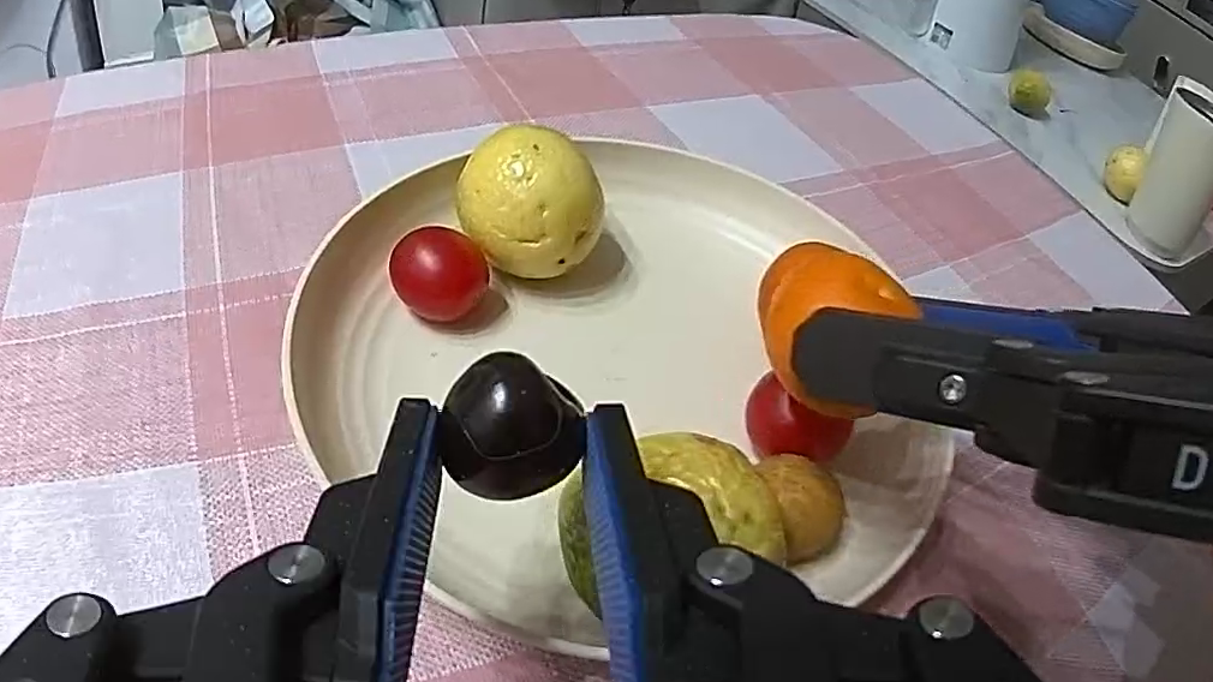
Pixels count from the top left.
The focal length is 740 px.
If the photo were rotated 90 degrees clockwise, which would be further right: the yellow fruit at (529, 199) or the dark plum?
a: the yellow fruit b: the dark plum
a
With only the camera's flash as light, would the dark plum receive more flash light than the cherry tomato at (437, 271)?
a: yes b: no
a
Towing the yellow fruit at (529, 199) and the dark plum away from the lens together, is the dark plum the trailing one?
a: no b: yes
b
